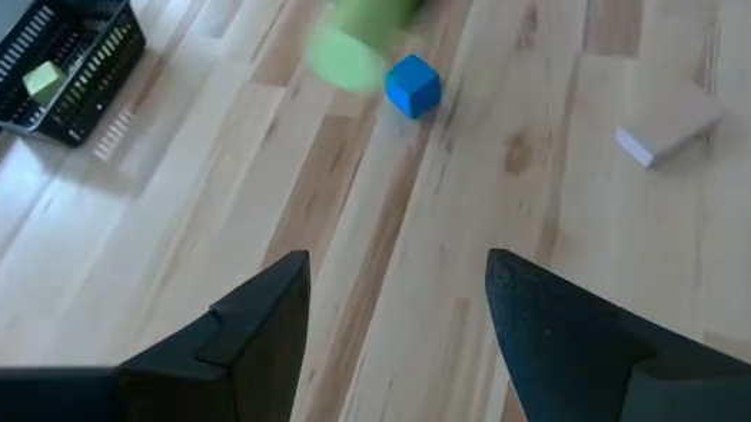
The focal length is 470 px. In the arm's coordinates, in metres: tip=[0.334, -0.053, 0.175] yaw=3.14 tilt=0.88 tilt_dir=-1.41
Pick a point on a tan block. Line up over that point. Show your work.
Tan block: pixel (668, 132)
Going straight down, the gripper lands at: (444, 380)
Gap right in the picture ≈ 0.158 m
Gap up in the picture ≈ 0.143 m
Picture right, in the arm's axes = (cos(yaw), sin(yaw)) = (cos(3.14), sin(3.14)) = (-1.000, 0.002)
Picture up, in the arm's axes = (-sin(yaw), cos(yaw)) = (-0.002, -1.000)
Move = gap right × picture right + gap up × picture up = 0.158 × (-1.000, 0.002) + 0.143 × (-0.002, -1.000) = (-0.158, -0.143) m
Goal = tip + move = (0.334, -0.053) + (-0.158, -0.143) = (0.176, -0.196) m
Distance to move = √((-0.158)² + (-0.143)²) = 0.213 m
Lined up before the move (within 0.02 m)? 0.213 ≥ 0.02, so no
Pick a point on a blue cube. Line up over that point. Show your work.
Blue cube: pixel (412, 83)
Going straight down, the gripper lands at: (444, 380)
Gap right in the picture ≈ -0.003 m
Gap up in the picture ≈ 0.197 m
Picture right, in the arm's axes = (cos(yaw), sin(yaw)) = (cos(3.14), sin(3.14)) = (-1.000, 0.002)
Picture up, in the arm's axes = (-sin(yaw), cos(yaw)) = (-0.002, -1.000)
Move = gap right × picture right + gap up × picture up = -0.003 × (-1.000, 0.002) + 0.197 × (-0.002, -1.000) = (0.003, -0.197) m
Goal = tip + move = (0.334, -0.053) + (0.003, -0.197) = (0.337, -0.250) m
Distance to move = √(0.003² + (-0.197)²) = 0.197 m
Lined up before the move (within 0.02 m)? 0.197 ≥ 0.02, so no
